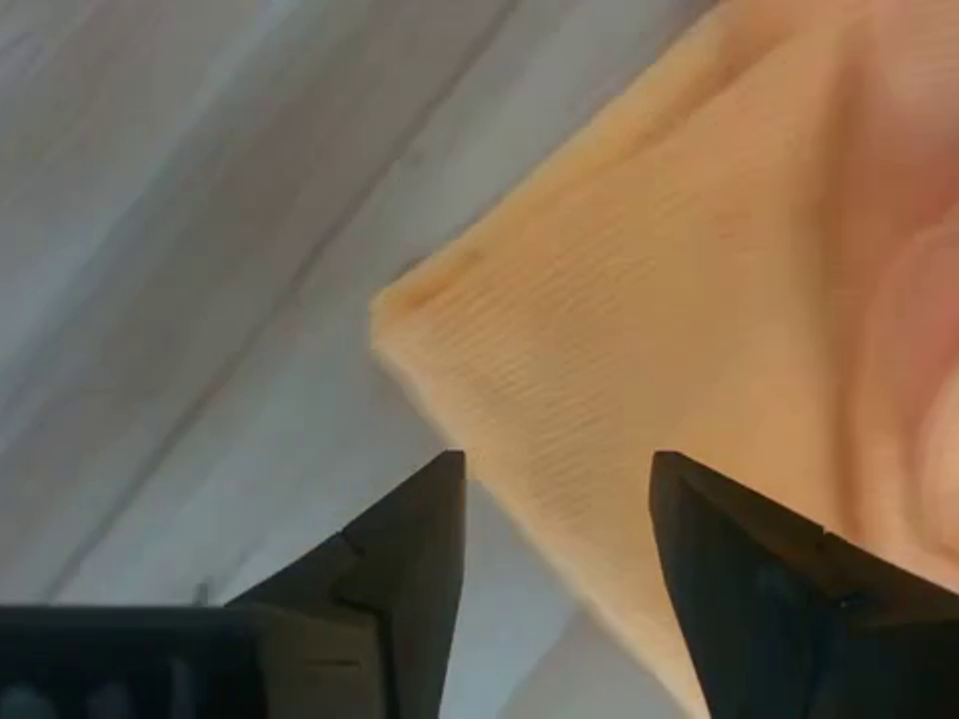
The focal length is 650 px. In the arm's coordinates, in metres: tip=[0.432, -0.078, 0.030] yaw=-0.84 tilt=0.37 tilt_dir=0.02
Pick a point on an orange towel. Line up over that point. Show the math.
Orange towel: pixel (796, 286)
Where the gripper would land: (509, 436)
Gap right in the image ~ 0.065 m
Gap up in the image ~ 0.033 m
Image right, in the arm's axes = (cos(yaw), sin(yaw)) = (cos(-0.84), sin(-0.84)) = (0.667, -0.745)
Image up, in the arm's axes = (-sin(yaw), cos(yaw)) = (0.745, 0.667)
Move = gap right * image right + gap up * image up = 0.065 * (0.667, -0.745) + 0.033 * (0.745, 0.667) = (0.068, -0.026) m
Target = tip + move = (0.432, -0.078) + (0.068, -0.026) = (0.500, -0.104) m
Length of the move = sqrt(0.068**2 + (-0.026)**2) = 0.073 m
Already lined up (within 0.02 m)? 0.073 >= 0.02, so no
